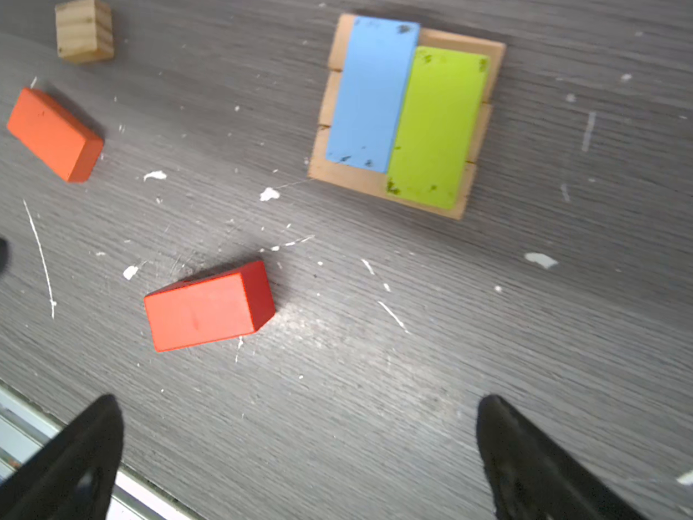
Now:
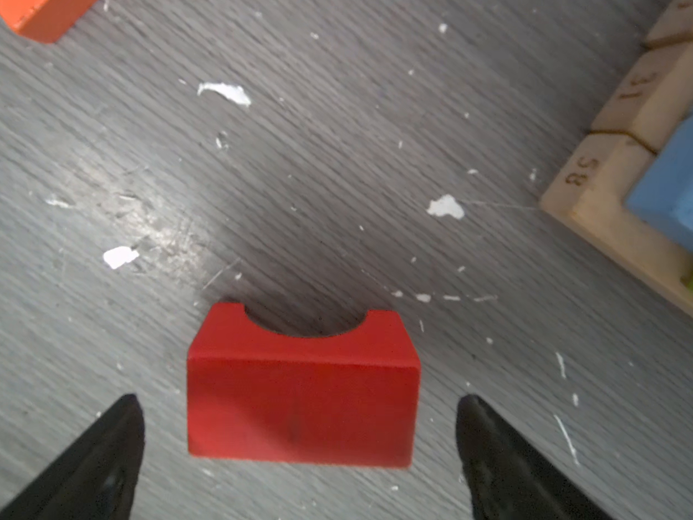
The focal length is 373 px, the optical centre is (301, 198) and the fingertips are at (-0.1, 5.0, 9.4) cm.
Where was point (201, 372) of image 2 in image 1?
[152, 306]
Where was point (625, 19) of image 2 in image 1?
[319, 67]
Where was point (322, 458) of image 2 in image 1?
[215, 337]
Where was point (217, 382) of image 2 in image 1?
[159, 308]
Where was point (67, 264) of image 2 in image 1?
[110, 283]
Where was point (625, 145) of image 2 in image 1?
[319, 130]
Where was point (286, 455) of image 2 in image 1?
[198, 340]
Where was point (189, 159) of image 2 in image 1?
[148, 213]
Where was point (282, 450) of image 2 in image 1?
[195, 337]
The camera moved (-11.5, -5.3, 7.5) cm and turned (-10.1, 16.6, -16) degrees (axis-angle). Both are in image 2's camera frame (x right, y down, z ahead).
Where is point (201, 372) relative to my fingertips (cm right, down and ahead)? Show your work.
Match in image 1: (152, 306)
Lens distortion: small
Corrected for the turn = (152, 306) rotated by (10.1, -16.6, 16) degrees = (-7, 183)
Shift in x = -7 - 201 = -208 px
Pixels from centre = -7 - 301 = -308 px
Depth = (focal length · move right - pixels from centre · move ahead) / shift = (373 · (-11.5) - (-308) · 7.5) / (-208) = (-4289.5 - (-2310)) / (-208) = -1979.5 / (-208) = 9.5 cm
Right of the camera ≈ -2.5 cm
Down from the camera ≈ 4.2 cm
Offset = (right, down, depth) - fingertips = (-2.5, 4.2, 9.5) - (-0.1, 5.0, 9.4) = (-2.4, -0.8, 0.1) cm
Between the fingers? maybe
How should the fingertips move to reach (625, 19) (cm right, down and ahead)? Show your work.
Match in image 1: (319, 67)
Lens distortion: small
Corrected for the turn = (319, 67) rotated by (10.1, -16.6, 16) degrees = (257, -19)
Shift in x = 257 - 625 = -368 px
Pixels from centre = 257 - 301 = -44 px
Depth = (focal length · move right - pixels from centre · move ahead) / shift = (373 · (-11.5) - (-44) · 7.5) / (-368) = (-4289.5 - (-330)) / (-368) = -3959.5 / (-368) = 10.8 cm
Right of the camera ≈ 9.4 cm
Down from the camera ≈ -4.9 cm
Offset = (right, down, depth) - fingertips = (9.4, -4.9, 10.8) - (-0.1, 5.0, 9.4) = (9.5, -9.9, 1.4) cm
Between the fingers? no
